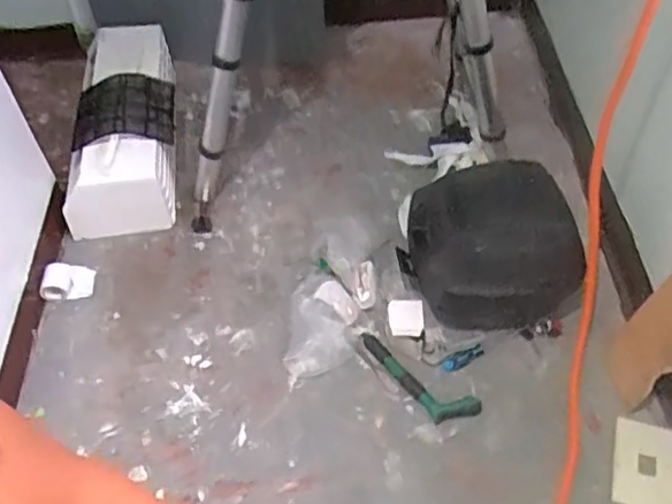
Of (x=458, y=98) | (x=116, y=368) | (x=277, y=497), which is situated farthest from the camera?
(x=458, y=98)

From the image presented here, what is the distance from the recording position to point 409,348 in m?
1.638

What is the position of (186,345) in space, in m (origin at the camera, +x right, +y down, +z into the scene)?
(-0.368, 0.231, 1.663)

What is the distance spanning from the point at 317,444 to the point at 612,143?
1.023 m

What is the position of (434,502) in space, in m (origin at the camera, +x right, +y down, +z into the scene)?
(0.211, 0.536, 1.444)

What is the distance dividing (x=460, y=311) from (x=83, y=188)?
100.5 cm

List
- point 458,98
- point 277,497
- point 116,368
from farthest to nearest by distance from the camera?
point 458,98
point 116,368
point 277,497

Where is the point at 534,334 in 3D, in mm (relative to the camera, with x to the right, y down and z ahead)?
(484, 201, 1645)

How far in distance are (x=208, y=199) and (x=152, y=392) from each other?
0.592 metres

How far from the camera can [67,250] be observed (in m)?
1.811

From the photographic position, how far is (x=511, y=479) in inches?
57.64

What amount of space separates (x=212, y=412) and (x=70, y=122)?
3.755ft

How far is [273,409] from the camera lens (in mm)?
1563

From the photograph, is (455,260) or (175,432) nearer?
(175,432)

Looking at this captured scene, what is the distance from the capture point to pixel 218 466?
1478mm

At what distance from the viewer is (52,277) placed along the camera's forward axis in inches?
67.88

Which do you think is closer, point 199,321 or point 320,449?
point 320,449

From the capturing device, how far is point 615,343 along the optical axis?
154.0 centimetres

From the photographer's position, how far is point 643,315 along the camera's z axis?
149.6 centimetres

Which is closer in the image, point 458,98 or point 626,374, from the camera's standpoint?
point 626,374

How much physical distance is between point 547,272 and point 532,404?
32.6 centimetres

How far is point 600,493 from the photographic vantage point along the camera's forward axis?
1.431 meters

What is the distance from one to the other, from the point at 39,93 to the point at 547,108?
169.3 cm
